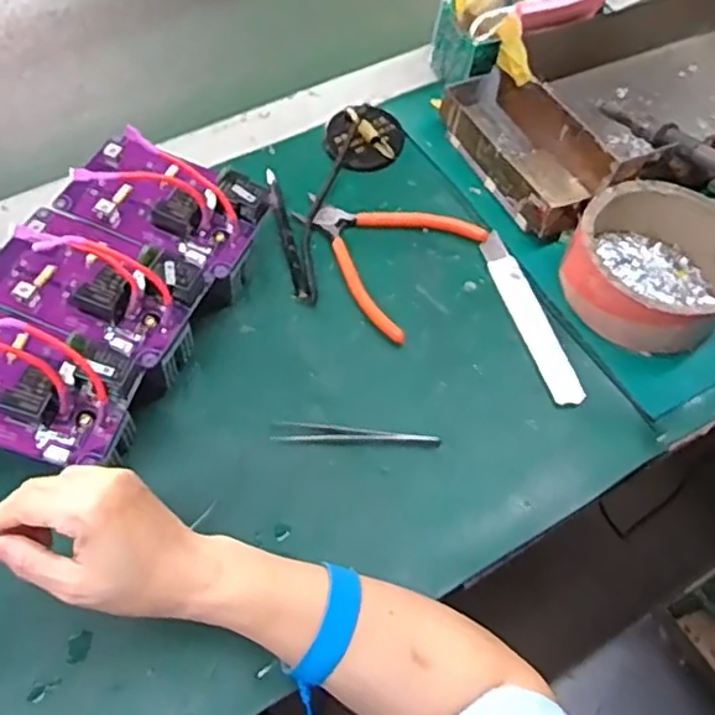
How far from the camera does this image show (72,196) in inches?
19.88

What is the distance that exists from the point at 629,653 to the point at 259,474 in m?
0.900

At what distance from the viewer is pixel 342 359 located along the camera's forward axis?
0.515 metres

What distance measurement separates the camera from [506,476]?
47.9 centimetres

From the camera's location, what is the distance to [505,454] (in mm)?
487

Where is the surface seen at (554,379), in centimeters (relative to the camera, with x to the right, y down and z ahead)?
(14.1, 1.6, 51.5)

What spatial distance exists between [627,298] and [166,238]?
32.5cm

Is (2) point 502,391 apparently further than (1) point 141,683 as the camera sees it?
Yes

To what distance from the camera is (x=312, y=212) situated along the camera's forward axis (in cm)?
58.0

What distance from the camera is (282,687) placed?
0.397 meters

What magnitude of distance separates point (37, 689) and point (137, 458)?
0.145 metres

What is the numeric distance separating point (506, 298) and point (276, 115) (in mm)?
269

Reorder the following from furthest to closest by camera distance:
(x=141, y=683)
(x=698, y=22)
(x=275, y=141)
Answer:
(x=698, y=22) > (x=275, y=141) > (x=141, y=683)

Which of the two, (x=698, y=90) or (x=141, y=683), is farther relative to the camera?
(x=698, y=90)

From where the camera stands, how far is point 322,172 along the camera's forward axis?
608 millimetres

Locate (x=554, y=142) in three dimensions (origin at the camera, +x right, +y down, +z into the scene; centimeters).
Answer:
(15.7, -17.1, 58.1)

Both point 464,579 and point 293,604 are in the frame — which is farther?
point 464,579

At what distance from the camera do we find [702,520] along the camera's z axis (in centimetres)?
145.8

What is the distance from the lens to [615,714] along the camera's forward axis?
1103mm

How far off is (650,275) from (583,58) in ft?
0.773

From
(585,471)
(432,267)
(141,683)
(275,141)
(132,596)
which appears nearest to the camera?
(132,596)

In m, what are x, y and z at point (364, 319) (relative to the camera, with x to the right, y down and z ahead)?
(0.005, -0.028, 0.531)

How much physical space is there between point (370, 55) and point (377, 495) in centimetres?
45.3
